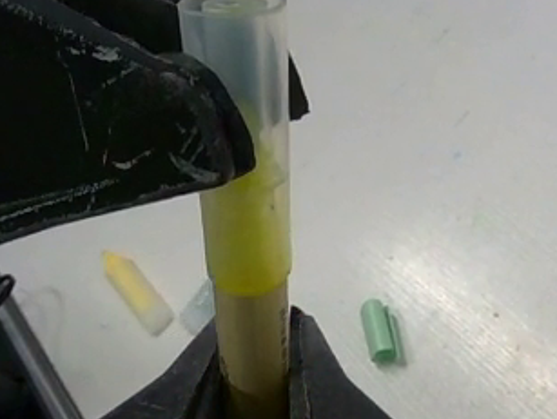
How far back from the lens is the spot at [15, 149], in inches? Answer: 3.6in.
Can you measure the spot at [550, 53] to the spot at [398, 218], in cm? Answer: 17.1cm.
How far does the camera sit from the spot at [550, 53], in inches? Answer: 21.3in.
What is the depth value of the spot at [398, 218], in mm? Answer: 533mm.
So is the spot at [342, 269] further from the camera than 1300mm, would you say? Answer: No.
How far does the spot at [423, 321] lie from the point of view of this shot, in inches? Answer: 19.2in.
